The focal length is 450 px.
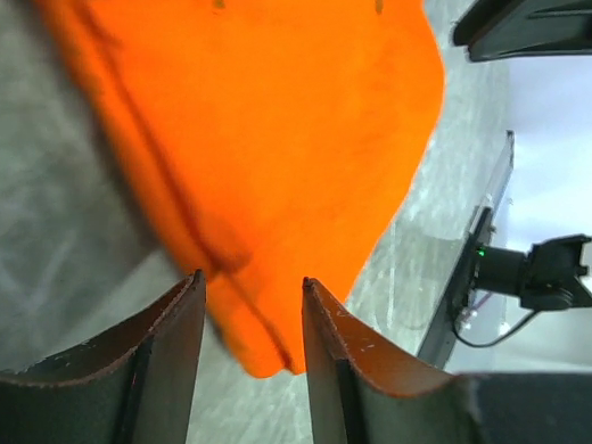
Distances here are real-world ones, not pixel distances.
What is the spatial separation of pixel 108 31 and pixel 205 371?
0.484 feet

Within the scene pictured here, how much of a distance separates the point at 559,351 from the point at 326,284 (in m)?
1.250

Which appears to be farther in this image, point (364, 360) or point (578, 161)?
point (578, 161)

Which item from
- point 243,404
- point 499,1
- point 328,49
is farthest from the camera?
point 499,1

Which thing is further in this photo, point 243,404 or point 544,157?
point 544,157

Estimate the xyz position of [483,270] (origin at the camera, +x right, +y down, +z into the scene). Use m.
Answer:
(0.251, 0.065, 0.611)

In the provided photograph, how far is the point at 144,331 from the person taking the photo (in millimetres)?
91

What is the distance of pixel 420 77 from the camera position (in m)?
0.256

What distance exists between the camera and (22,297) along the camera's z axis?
126mm

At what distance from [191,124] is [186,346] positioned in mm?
69

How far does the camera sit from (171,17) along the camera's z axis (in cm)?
12.5

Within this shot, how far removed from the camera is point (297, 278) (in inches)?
7.49

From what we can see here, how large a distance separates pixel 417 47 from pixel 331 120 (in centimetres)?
9.0

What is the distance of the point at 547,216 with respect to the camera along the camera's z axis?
34.33 inches

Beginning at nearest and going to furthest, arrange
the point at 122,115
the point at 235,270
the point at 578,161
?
the point at 122,115
the point at 235,270
the point at 578,161

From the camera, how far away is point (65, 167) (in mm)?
132

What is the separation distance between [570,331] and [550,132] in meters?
0.632

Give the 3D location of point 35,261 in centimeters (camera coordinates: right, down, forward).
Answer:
(-7.8, 1.2, 12.9)

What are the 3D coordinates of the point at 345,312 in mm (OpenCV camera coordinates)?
(12, 22, 107)

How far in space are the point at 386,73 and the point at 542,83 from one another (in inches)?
24.19

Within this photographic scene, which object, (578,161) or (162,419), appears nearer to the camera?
(162,419)

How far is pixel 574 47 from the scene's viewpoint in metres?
0.269

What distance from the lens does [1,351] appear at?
12.3cm
